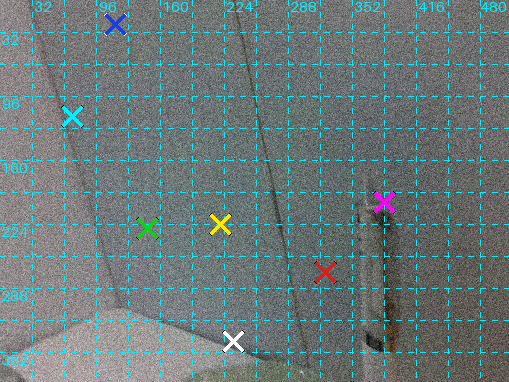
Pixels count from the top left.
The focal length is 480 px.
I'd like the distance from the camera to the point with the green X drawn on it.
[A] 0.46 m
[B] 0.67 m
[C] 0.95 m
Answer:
[B]
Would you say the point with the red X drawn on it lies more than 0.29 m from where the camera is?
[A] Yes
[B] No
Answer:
[A]
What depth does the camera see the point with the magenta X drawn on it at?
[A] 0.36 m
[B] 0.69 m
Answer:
[A]
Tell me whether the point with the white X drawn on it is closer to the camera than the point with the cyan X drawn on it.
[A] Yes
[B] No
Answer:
[A]
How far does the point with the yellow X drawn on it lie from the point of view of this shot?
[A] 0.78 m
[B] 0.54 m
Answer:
[B]
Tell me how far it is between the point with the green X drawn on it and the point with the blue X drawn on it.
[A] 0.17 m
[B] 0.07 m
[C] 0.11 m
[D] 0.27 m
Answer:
[D]
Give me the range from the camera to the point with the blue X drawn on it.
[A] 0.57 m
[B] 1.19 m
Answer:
[A]
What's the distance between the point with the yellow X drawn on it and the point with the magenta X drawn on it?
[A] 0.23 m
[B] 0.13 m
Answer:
[A]
